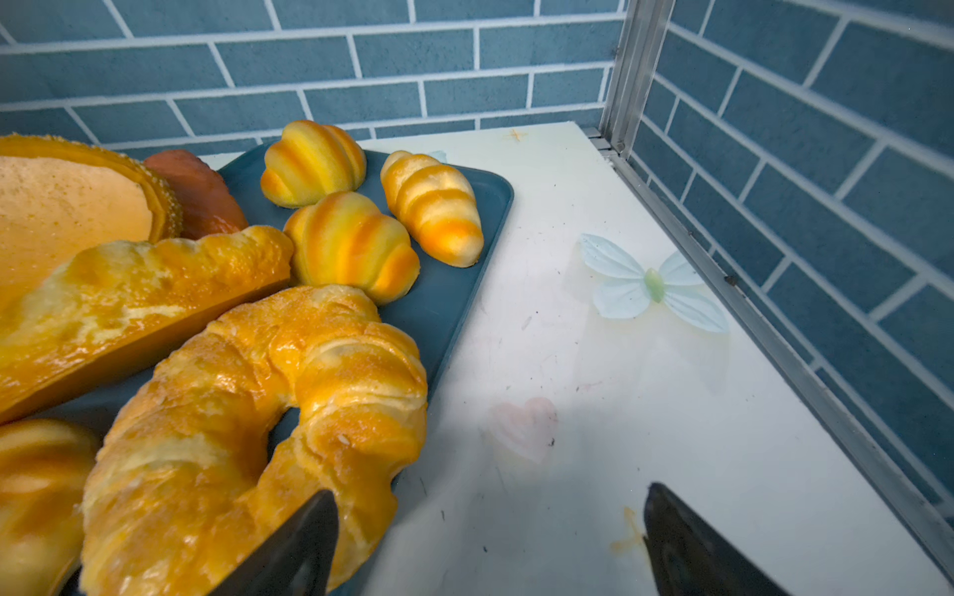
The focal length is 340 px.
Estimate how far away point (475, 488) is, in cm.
16.0
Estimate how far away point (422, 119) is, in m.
0.40
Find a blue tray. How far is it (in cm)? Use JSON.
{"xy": [429, 313], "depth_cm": 21.7}
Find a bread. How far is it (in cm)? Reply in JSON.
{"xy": [180, 514], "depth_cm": 11.4}
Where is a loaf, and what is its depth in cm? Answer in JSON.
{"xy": [353, 245], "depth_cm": 19.7}
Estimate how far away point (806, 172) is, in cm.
23.6
